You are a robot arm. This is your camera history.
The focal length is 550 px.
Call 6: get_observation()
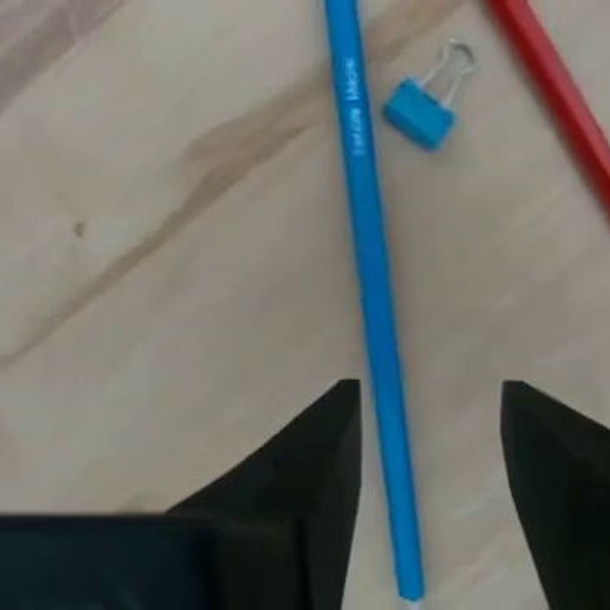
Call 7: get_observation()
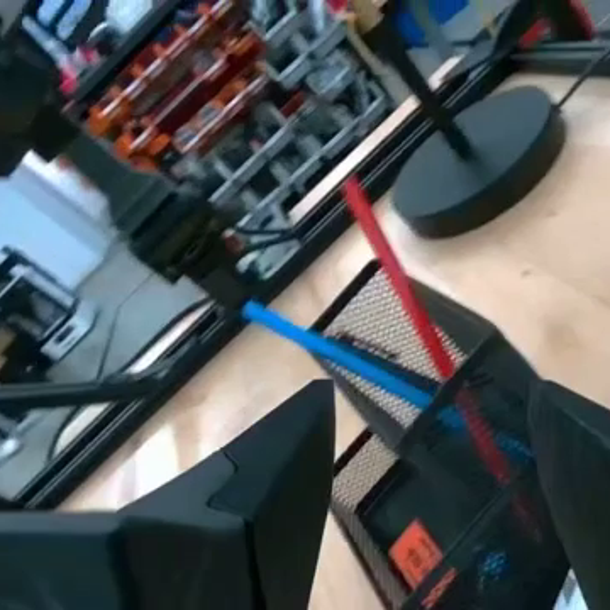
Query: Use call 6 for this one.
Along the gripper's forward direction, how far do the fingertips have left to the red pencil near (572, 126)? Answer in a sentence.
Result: Along the tool axis, the red pencil near (572, 126) sits beyond the tool tip by 42 mm.
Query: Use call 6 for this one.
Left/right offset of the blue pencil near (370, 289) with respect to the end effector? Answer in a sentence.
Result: With respect to the gripper tips, the lateral displacement of the blue pencil near (370, 289) is 12 mm to the left.
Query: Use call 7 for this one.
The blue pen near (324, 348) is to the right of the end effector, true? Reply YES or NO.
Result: NO
